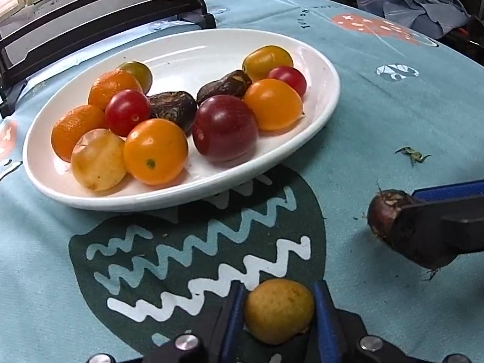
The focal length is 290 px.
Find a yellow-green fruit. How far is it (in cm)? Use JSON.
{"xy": [278, 311], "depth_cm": 10.5}
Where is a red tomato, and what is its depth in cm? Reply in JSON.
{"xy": [128, 108], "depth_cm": 14.7}
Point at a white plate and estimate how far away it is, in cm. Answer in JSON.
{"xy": [183, 61], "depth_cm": 27.2}
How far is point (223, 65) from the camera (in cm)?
26.6
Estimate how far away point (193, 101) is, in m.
0.186
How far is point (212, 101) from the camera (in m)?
0.151
